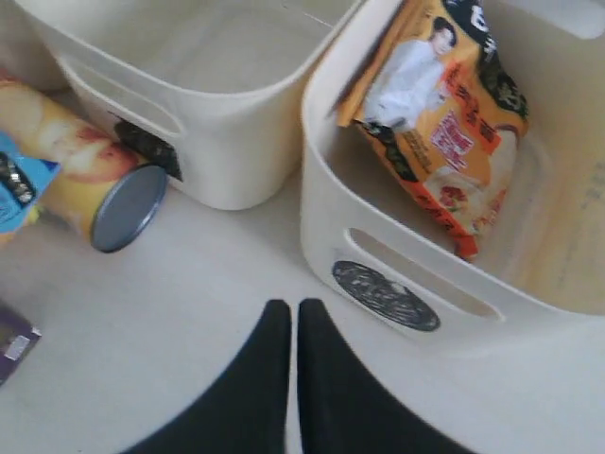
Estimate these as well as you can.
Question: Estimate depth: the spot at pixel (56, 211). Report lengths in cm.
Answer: 28.8

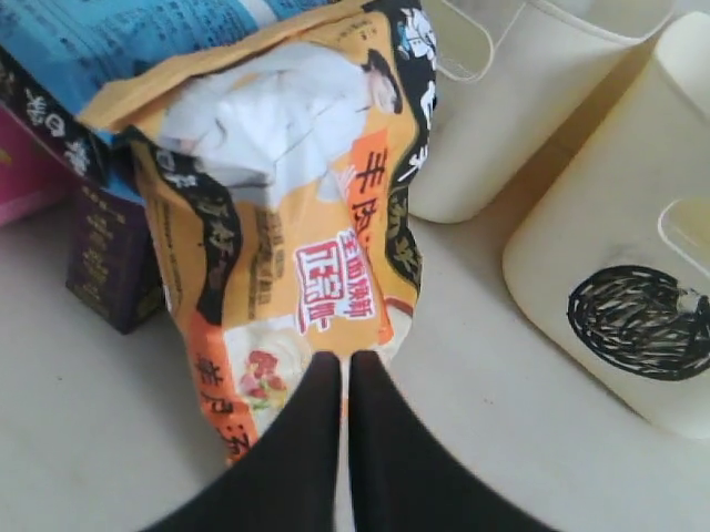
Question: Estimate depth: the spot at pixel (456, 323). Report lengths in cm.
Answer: 29.7

